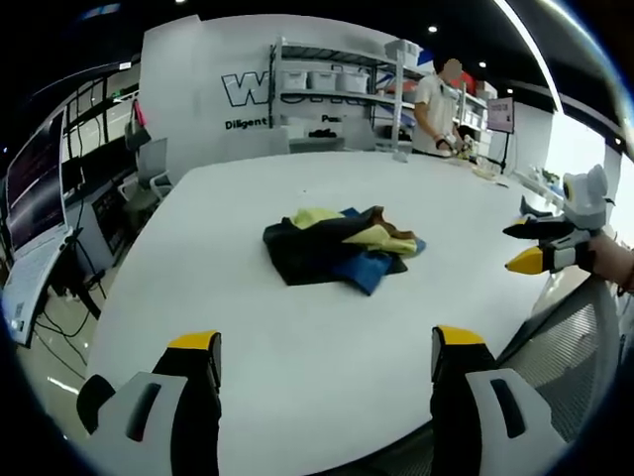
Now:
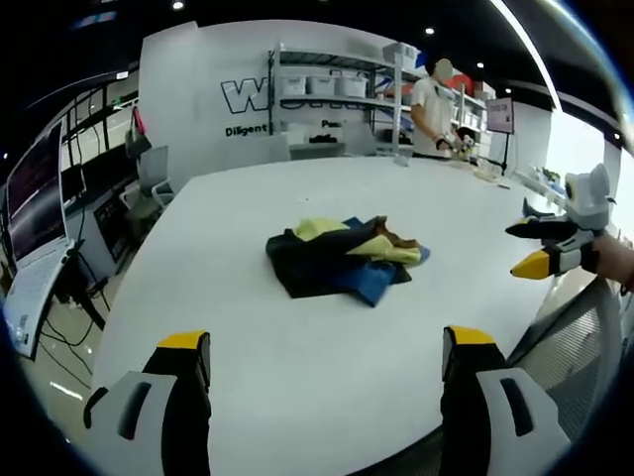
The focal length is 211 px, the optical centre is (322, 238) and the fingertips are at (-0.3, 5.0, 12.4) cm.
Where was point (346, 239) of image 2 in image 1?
[342, 228]
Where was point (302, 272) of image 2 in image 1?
[299, 260]
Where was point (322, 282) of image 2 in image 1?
[319, 270]
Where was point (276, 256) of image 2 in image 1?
[273, 244]
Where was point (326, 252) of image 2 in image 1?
[323, 240]
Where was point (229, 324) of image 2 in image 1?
[228, 315]
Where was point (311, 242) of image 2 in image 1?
[308, 230]
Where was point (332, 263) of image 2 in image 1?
[329, 251]
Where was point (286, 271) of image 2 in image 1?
[283, 259]
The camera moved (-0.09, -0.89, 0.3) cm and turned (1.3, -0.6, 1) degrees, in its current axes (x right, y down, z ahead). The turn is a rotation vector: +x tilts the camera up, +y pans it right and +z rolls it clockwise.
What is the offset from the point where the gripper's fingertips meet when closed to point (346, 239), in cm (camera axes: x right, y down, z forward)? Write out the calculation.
Match in image 1: (342, 228)
Lens distortion: small
With the camera's turn undone = (342, 228) rotated by (-1.3, 0.6, -1) degrees = (344, 232)
Parallax in y = 232 - 239 = -7 px, too small to triangulate
Estimated depth ≈ 30.4 cm
Right of the camera = (x - centre x) * depth / focal length = (346 - 322) * 30.4 / 211 = 3.5 cm
Down from the camera = (y - centre y) * depth / focal length = (239 - 238) * 30.4 / 211 = 0.1 cm
From the fingertips = (right, down, depth) - fingertips = (3.5, 0.1, 30.4) - (-0.3, 5.0, 12.4) = (3.8, -4.9, 18.0) cm
If I closed now, would that point be between the fingertips? no
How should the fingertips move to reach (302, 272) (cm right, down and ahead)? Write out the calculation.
Match in image 1: (299, 260)
Lens distortion: small
With the camera's turn undone = (299, 260) rotated by (-1.3, 0.6, -1) degrees = (302, 265)
Parallax in y = 265 - 272 = -7 px, too small to triangulate
Estimated depth ≈ 30.2 cm
Right of the camera = (x - centre x) * depth / focal length = (302 - 322) * 30.2 / 211 = -2.9 cm
Down from the camera = (y - centre y) * depth / focal length = (272 - 238) * 30.2 / 211 = 4.9 cm
From the fingertips = (right, down, depth) - fingertips = (-2.9, 4.9, 30.2) - (-0.3, 5.0, 12.4) = (-2.6, -0.1, 17.8) cm
If I closed now, would that point be between the fingertips? no
